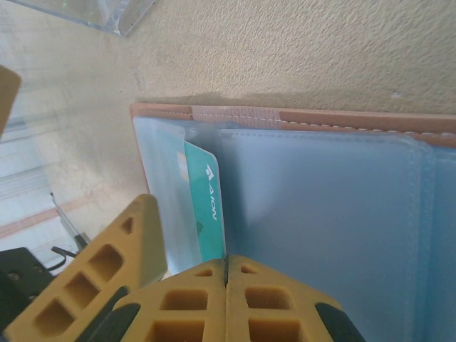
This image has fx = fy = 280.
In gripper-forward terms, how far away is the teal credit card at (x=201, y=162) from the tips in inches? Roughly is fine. 1
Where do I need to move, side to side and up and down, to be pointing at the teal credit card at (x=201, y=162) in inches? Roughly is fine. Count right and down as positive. (0, -1)
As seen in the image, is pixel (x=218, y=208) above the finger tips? yes
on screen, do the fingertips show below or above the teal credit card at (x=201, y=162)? below
